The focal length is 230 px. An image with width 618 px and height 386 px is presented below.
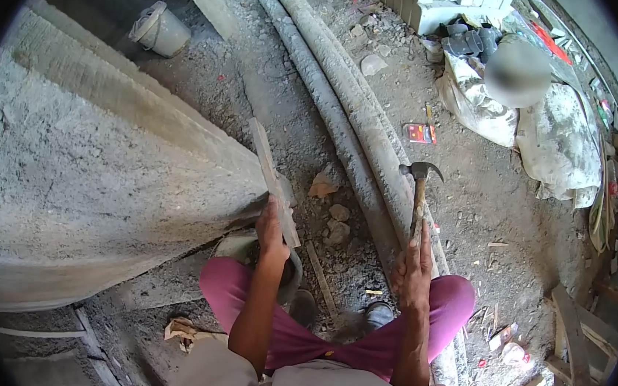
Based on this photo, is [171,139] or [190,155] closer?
[171,139]

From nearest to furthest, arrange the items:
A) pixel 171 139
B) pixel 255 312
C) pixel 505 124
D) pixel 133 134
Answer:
pixel 133 134, pixel 171 139, pixel 255 312, pixel 505 124

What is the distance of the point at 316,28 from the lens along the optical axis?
0.707 m

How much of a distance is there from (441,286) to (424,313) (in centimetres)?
6.3

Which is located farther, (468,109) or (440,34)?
(440,34)

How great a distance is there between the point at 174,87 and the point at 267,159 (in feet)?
3.552

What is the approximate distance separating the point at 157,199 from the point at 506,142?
109.9 centimetres

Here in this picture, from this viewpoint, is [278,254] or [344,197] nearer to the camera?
[278,254]

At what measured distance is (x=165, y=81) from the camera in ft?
3.829

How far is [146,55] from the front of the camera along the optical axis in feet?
4.369

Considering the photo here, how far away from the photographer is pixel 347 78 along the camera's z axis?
0.633 m

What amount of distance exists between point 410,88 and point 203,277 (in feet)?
3.179

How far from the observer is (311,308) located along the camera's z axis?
0.674 metres

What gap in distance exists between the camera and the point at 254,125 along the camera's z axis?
21.08 inches

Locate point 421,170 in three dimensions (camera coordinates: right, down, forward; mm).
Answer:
(228, -47, 421)

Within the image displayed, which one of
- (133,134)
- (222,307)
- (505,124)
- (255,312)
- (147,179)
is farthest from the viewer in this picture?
(505,124)

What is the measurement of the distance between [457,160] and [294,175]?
2.046ft

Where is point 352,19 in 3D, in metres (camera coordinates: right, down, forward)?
(0.231, -0.938, 0.937)

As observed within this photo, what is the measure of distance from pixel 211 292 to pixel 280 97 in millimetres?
800

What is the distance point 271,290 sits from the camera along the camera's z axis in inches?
15.68

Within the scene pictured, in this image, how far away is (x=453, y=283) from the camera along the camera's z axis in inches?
12.97

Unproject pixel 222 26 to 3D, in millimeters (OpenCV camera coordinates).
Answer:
(-473, -917, 926)

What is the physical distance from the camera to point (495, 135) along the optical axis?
63.1 cm
